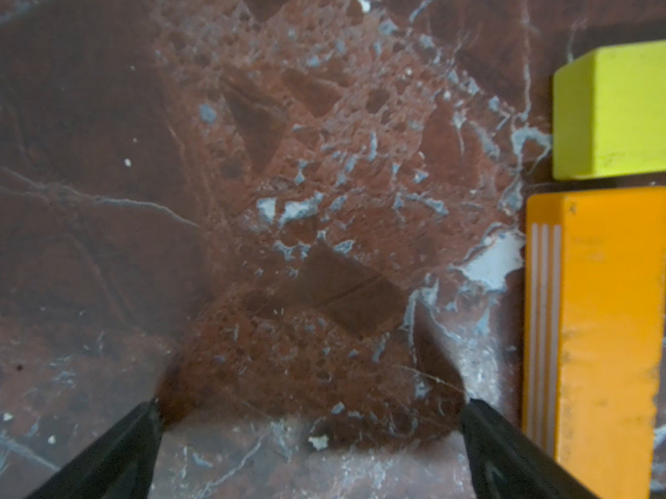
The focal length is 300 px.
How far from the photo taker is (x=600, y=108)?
79 millimetres

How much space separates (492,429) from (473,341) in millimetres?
24

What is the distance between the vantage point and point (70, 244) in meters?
0.09

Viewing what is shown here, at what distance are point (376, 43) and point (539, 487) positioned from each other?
0.11 m

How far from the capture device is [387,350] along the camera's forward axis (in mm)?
98

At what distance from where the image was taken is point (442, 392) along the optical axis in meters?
0.10

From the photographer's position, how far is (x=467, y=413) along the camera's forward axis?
95 millimetres

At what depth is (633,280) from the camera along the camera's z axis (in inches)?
3.36

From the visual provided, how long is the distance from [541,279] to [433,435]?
0.06 m

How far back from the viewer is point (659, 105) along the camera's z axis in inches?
3.13

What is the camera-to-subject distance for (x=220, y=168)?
8.6cm

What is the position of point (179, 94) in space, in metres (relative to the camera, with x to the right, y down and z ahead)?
(-0.044, -0.041, 0.083)

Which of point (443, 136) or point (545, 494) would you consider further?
point (443, 136)

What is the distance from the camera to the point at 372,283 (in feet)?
0.31

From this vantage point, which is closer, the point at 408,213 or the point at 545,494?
the point at 545,494

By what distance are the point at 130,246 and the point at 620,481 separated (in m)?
0.16

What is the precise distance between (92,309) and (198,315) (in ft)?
0.11

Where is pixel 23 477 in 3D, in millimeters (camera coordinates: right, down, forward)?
(-103, 71, 94)

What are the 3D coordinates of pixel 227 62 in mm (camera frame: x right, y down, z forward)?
(-30, -49, 83)

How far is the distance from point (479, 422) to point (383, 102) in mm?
88
